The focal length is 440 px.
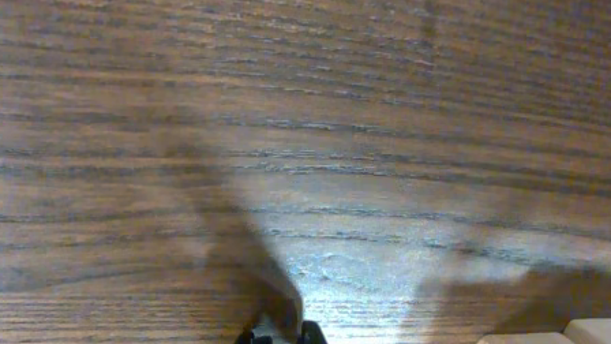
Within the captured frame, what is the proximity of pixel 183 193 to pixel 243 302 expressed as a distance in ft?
0.090

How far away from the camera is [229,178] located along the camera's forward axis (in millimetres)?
80

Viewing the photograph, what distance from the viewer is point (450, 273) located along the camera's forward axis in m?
0.107

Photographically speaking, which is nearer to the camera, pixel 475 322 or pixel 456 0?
pixel 456 0

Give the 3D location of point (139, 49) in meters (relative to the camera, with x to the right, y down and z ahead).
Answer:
(-0.026, -0.019, 0.068)

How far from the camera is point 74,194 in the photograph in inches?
2.79

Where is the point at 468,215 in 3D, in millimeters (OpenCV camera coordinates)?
(37, 10, 103)

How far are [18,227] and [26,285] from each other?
1.1 cm

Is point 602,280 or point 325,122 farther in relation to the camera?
point 602,280

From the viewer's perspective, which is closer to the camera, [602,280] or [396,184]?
[396,184]

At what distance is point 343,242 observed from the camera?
9.3 cm

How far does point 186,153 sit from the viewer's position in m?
0.076

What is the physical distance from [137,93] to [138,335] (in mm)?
47

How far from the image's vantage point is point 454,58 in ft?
0.292

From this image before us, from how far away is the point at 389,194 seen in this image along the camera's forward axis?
0.094 m

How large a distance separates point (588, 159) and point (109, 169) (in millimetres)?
107

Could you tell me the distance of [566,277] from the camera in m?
0.123

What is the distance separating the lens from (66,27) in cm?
6.3

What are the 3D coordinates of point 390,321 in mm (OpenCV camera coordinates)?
(20, 36, 106)

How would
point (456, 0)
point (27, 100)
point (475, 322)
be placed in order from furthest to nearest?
point (475, 322), point (456, 0), point (27, 100)

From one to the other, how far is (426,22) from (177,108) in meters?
0.048

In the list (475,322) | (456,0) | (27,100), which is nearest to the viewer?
(27,100)

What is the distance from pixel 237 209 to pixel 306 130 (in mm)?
19
